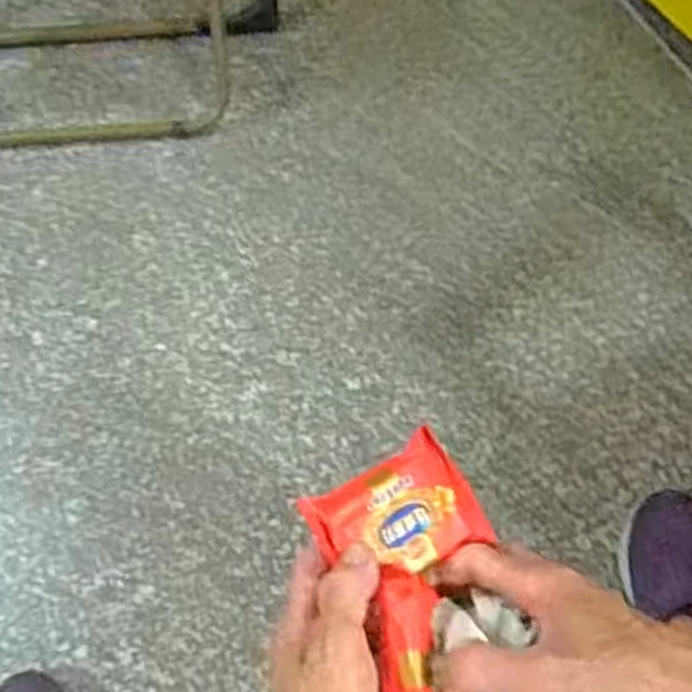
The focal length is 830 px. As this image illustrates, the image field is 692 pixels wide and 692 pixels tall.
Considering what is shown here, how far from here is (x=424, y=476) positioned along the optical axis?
1.365 ft

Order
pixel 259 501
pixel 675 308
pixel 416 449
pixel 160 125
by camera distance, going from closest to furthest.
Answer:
1. pixel 416 449
2. pixel 259 501
3. pixel 675 308
4. pixel 160 125

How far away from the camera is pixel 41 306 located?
101.9 cm

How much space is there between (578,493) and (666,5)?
0.823 meters

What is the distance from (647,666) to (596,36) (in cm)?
117.6

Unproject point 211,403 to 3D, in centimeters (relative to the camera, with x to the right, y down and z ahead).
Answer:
(-15.4, 6.6, 94.5)

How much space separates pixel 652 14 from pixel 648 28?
0.099 feet

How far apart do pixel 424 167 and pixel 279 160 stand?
0.201 meters

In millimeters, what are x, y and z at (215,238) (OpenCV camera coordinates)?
(-169, -140, 1081)

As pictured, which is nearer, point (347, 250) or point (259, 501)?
point (259, 501)

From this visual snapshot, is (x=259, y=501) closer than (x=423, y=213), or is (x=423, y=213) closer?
(x=259, y=501)

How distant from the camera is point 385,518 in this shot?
15.92 inches

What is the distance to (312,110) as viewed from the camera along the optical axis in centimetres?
121.6

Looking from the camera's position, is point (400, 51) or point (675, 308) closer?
point (675, 308)

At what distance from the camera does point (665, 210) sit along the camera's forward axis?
1102mm

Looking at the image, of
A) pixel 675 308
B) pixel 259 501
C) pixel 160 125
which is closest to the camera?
pixel 259 501

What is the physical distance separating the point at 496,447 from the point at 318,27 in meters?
0.769

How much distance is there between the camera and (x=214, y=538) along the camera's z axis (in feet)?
2.808

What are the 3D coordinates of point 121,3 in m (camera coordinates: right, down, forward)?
(-0.378, -0.577, 1.402)

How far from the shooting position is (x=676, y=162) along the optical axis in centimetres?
115.7

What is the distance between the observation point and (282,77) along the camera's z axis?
125.6cm

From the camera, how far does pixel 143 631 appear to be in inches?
31.62

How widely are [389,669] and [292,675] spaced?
0.143 feet
